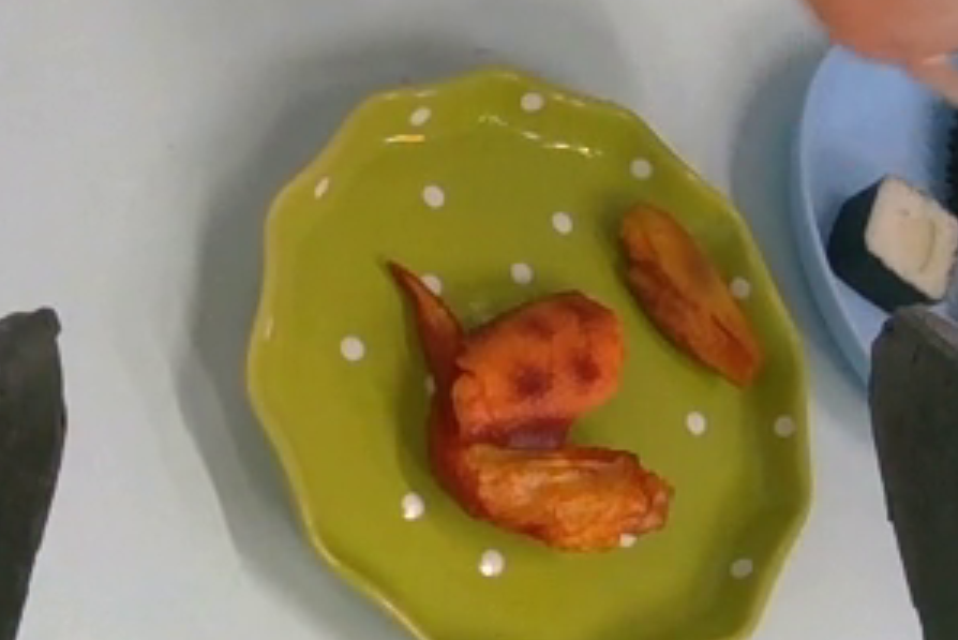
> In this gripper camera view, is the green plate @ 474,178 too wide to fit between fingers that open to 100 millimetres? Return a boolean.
true
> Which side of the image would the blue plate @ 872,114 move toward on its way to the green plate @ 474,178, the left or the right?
left
